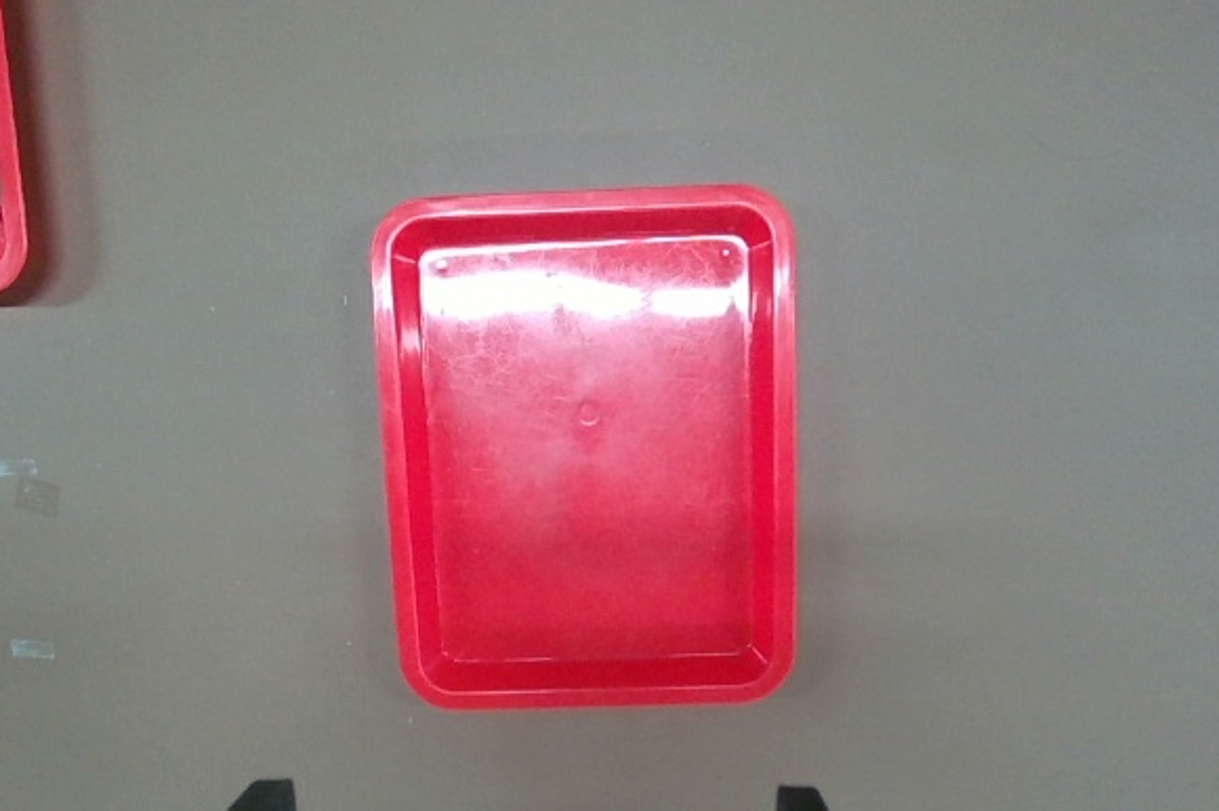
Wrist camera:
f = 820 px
1. Measure the width of the plain red tray located at x=583, y=463 from the image.
0.264m.
2. depth from camera for the plain red tray located at x=583, y=463
0.554m.
